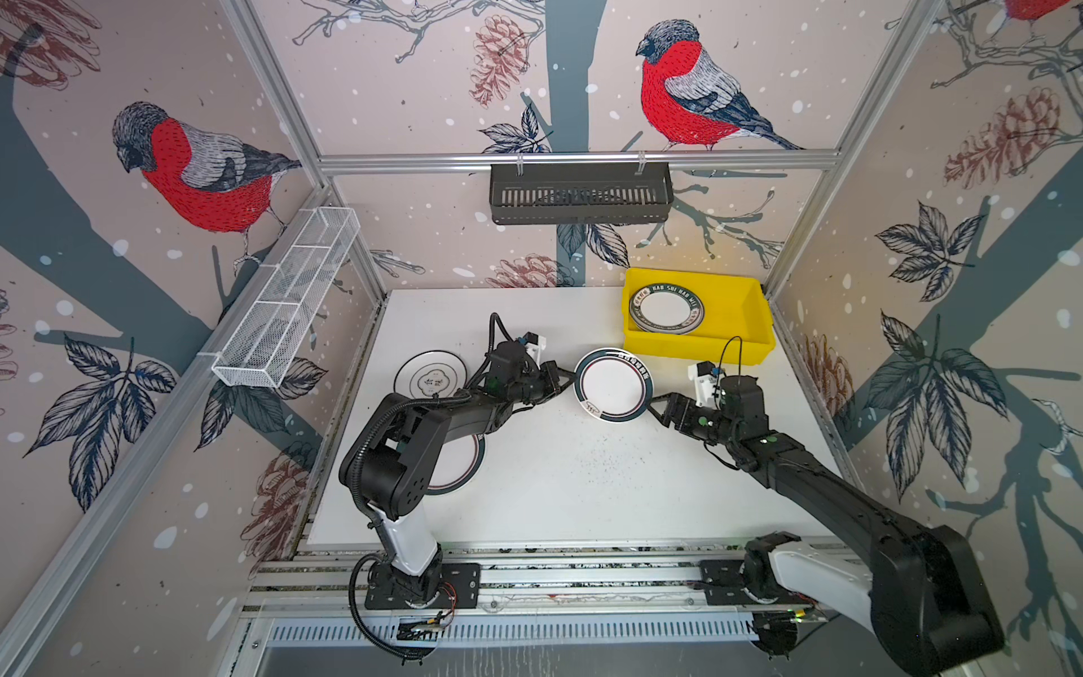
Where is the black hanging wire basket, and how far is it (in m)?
(535, 195), 1.104 m
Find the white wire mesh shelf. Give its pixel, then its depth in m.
(258, 352), 0.712 m
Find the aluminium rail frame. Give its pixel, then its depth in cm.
(516, 580), 75.6 cm
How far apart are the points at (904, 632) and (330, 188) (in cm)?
124.9
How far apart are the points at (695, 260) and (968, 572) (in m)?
0.929
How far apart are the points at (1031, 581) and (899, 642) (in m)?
0.360
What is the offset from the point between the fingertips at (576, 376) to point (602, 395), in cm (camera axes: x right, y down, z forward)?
5.8, 4.4, 0.0
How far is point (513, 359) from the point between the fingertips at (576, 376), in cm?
21.2
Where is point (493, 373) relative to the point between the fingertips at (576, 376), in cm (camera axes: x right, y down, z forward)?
-16.1, -2.5, -15.8
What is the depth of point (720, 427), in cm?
71.8
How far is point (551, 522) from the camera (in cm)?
82.0
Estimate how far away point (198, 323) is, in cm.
67.2
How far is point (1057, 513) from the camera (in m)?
0.546
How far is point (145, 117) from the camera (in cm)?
58.9
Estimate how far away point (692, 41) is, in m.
0.815
